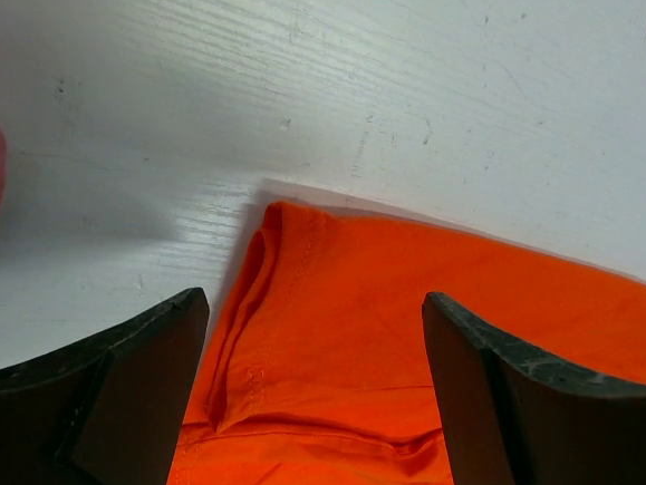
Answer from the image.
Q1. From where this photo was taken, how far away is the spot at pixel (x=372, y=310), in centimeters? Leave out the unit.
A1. 22.8

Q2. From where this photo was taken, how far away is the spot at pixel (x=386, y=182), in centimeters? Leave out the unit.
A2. 20.1

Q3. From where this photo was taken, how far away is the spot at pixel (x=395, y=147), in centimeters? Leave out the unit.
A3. 19.5

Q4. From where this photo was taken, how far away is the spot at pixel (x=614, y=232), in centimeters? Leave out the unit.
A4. 29.6

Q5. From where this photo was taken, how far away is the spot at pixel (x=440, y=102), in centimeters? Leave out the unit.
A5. 19.3

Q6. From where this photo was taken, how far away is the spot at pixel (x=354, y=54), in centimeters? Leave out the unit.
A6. 16.9

